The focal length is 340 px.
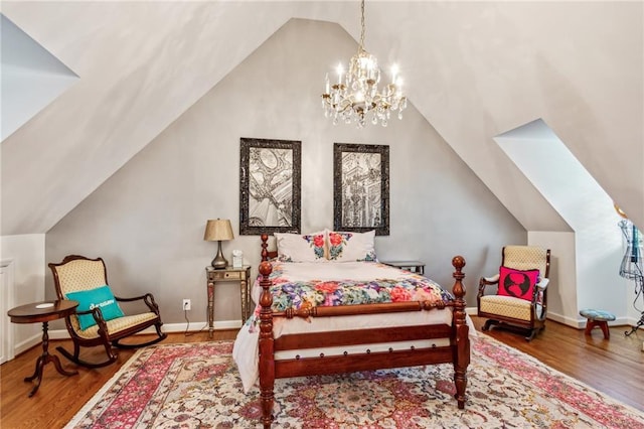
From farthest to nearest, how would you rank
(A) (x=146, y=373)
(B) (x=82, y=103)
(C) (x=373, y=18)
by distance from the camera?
(C) (x=373, y=18) > (A) (x=146, y=373) > (B) (x=82, y=103)

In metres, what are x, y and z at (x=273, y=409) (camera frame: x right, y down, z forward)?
(-0.33, 1.32, 2.29)

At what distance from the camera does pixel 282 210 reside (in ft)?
14.0

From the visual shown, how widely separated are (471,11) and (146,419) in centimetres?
404

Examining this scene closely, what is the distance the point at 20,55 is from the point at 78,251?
250 centimetres

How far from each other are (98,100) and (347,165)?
9.18 feet

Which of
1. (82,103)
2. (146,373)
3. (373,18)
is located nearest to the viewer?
(82,103)

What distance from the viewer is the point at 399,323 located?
2.38m

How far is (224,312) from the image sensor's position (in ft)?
13.5

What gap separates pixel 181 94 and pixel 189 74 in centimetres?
28

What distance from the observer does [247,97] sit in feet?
14.0

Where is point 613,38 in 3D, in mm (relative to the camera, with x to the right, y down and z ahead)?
(1944, -1172, 2252)

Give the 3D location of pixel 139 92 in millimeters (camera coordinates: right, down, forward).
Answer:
(-1618, -1083, 2990)

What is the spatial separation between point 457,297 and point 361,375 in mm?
1061

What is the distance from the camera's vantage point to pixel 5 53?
1.92 metres

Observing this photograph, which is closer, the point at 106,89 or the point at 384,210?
the point at 106,89

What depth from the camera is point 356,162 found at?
14.7ft

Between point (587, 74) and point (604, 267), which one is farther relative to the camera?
point (604, 267)

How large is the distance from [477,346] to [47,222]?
15.2 feet

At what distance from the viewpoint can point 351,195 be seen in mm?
4461

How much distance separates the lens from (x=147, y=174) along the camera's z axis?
13.0ft

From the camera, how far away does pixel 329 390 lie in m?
2.57
